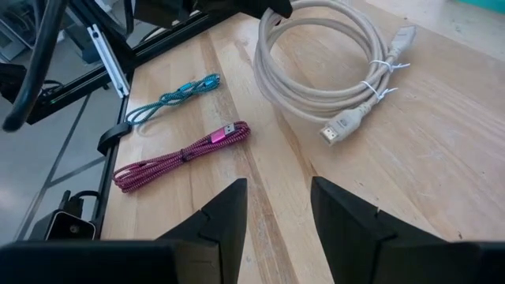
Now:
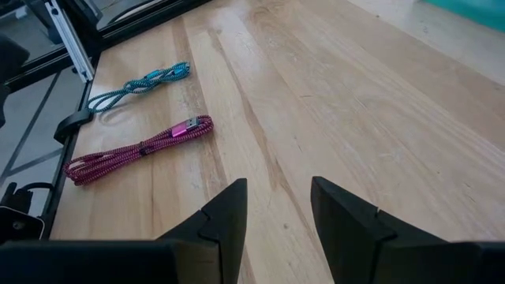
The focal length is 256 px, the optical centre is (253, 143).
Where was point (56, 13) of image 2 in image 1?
[96, 36]
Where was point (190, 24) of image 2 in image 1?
[216, 37]
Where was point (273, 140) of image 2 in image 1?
[307, 144]
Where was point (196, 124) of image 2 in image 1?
[234, 129]
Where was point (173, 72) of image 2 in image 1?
[204, 84]
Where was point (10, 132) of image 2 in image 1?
[48, 148]
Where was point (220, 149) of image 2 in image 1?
[255, 155]
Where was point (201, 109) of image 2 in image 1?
[233, 117]
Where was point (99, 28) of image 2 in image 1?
[131, 47]
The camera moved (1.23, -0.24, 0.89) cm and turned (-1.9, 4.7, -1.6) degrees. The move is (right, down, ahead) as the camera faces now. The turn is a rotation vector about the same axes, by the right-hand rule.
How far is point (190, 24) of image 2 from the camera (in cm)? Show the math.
Match in image 1: (216, 37)
Lens distortion: small
Corrected for the turn = (216, 37) rotated by (1.9, -4.7, 1.6) degrees = (197, 24)
Shift in x = 197 - 190 = 7 px, too small to triangulate
Depth by eye ≈ 47.7 cm
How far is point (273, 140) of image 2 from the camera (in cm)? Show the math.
Match in image 1: (307, 144)
Lens distortion: small
Corrected for the turn = (307, 144) rotated by (1.9, -4.7, 1.6) degrees = (285, 137)
Shift in x = 285 - 273 = 12 px
Pixels from centre = 285 - 253 = 32 px
Depth = (focal length × move right - pixels from centre × move ahead) / shift = (256 × 1.23 - 32 × 0.89) / 12 = (314.88 - 28.48) / 12 = 286.4 / 12 = 23.9 cm
